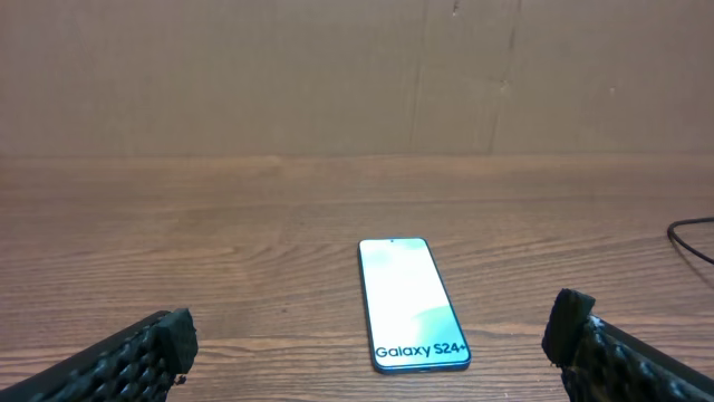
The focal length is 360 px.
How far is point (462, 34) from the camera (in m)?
0.544
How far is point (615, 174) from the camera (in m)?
0.580
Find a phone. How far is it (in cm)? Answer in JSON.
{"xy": [417, 340], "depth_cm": 29.0}
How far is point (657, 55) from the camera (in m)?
0.590
